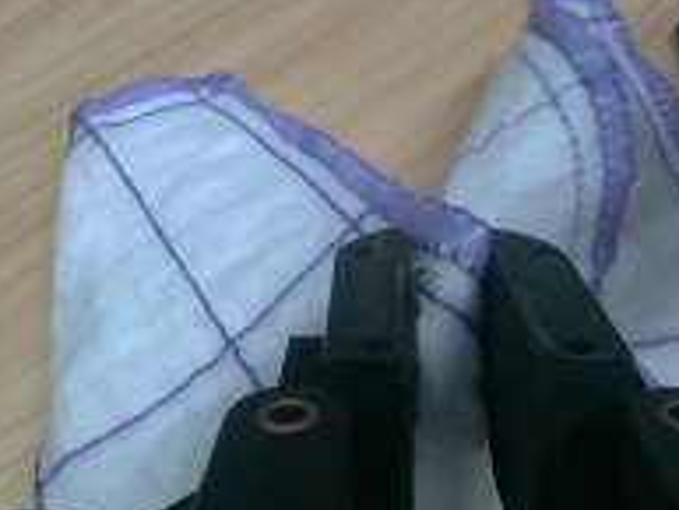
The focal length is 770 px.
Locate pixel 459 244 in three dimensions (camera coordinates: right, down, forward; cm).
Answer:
(1.6, -0.1, 10.1)

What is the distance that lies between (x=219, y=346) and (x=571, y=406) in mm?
98

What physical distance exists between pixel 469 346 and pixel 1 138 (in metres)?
0.176

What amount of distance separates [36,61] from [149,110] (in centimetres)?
6.3

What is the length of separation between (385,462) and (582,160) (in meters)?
0.106

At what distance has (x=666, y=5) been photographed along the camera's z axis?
230 millimetres

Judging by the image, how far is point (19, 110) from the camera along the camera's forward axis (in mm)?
232

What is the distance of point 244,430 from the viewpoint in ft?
0.220

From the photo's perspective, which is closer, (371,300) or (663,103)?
(371,300)

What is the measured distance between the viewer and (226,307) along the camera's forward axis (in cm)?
16.3

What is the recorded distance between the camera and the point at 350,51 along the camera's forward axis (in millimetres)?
232

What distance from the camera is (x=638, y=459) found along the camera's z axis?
0.064m

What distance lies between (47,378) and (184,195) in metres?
0.053

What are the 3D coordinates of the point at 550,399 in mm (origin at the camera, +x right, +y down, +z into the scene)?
(20, 14, 72)

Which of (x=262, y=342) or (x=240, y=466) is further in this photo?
(x=262, y=342)

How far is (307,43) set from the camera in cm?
23.6

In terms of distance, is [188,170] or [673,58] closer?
[188,170]

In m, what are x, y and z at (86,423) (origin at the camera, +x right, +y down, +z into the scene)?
(-0.050, 0.034, 0.153)

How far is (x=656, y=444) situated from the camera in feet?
0.209

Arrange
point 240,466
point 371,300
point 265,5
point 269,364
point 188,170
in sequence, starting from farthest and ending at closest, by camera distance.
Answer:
point 265,5 > point 188,170 > point 269,364 > point 371,300 > point 240,466

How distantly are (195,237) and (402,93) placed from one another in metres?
0.079

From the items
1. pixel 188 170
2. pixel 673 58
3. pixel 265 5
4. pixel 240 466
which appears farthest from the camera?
pixel 265 5

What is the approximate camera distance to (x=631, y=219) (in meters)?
0.176
